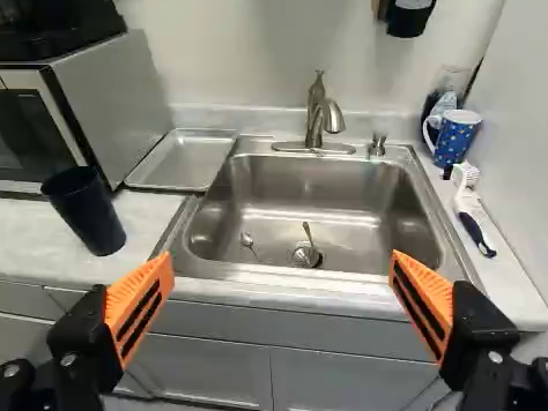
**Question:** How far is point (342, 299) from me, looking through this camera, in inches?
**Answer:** 17.9 in.

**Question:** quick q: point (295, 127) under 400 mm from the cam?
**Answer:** No.

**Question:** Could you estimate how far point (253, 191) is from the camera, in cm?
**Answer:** 85.2 cm.

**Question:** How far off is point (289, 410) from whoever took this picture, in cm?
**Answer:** 87.7 cm.

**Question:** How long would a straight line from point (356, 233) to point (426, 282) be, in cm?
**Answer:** 69.0 cm.

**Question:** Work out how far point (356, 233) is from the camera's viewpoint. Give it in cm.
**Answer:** 80.7 cm.

